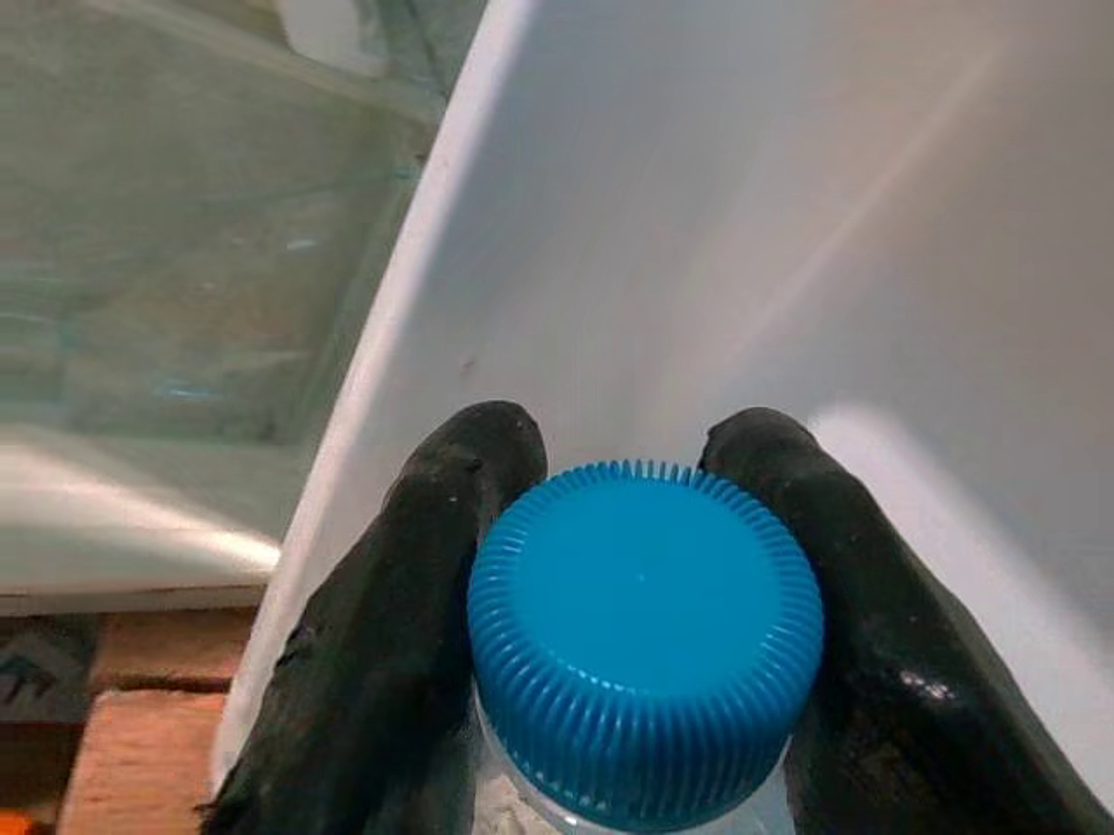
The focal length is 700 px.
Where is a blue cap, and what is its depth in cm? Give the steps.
Pixel: (648, 625)
Edge pixels: (474, 647), (820, 647)
Size in the image = 820 - 474 = 346 px
Real size ≈ 3.1 cm
Depth = focal length · real size / size in the image = 700 · 3.1 / 346 = 6.3 cm
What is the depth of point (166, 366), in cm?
36.1
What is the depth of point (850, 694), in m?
0.06
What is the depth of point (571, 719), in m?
0.06
